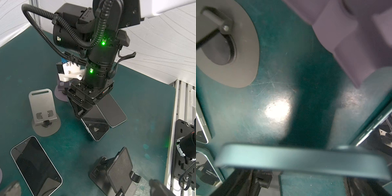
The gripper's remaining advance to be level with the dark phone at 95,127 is 29 centimetres.
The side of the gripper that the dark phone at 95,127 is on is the right.
